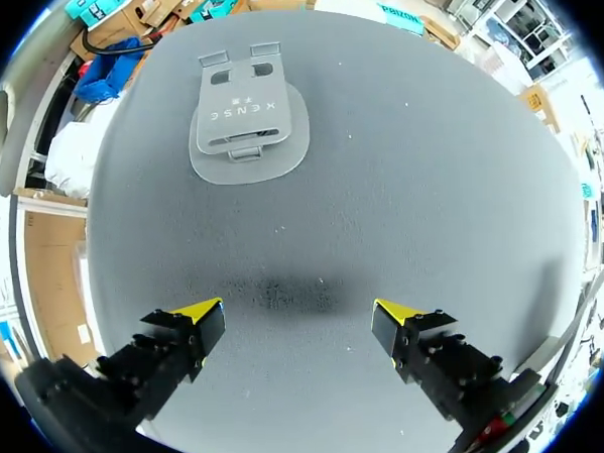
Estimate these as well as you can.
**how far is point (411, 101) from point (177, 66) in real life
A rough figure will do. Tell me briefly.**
Around 210 millimetres.

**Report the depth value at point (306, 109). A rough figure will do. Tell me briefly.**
Depth: 131 millimetres.

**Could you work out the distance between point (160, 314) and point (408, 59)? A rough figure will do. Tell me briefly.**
About 271 millimetres apart.

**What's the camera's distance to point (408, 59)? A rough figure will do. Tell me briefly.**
About 142 millimetres from the camera.

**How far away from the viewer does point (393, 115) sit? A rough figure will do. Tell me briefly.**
Looks like 135 millimetres.

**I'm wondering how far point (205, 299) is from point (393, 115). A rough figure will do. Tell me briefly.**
I'd say 186 millimetres.

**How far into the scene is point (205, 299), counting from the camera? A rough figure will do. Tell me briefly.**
It's 120 millimetres away.

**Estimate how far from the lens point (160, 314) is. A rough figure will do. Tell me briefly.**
Approximately 68 millimetres.

